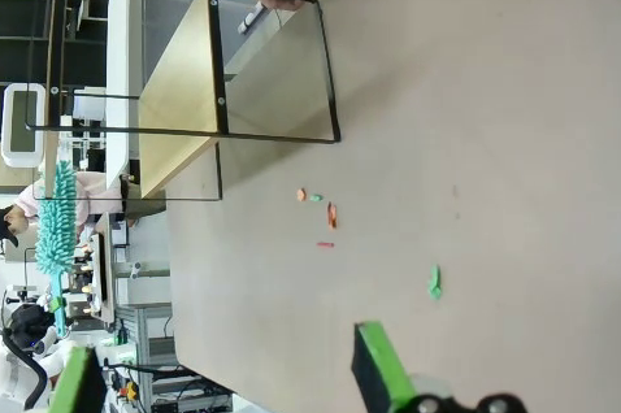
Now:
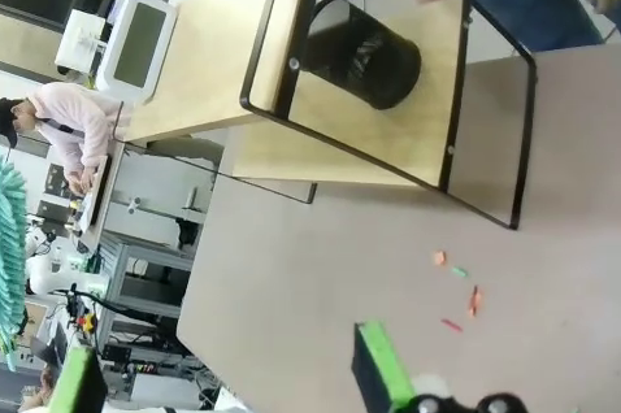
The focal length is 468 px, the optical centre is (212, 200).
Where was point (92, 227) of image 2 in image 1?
[106, 302]
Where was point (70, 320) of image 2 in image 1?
[118, 395]
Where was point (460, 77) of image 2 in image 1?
[216, 42]
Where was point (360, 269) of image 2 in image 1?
[261, 233]
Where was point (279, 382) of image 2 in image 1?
[244, 359]
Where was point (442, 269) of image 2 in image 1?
[305, 202]
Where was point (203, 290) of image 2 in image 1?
[182, 311]
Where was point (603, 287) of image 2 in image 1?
[414, 149]
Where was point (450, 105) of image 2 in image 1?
[211, 67]
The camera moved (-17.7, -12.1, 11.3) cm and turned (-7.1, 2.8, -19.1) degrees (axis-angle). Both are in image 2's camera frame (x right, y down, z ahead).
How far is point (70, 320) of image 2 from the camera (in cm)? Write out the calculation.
In image 1: (118, 395)
Lens distortion: too large to triangulate
Depth by eye: about 262.0 cm
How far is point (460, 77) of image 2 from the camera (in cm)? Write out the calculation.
In image 1: (216, 42)
Lens distortion: too large to triangulate
Depth by eye: about 37.4 cm
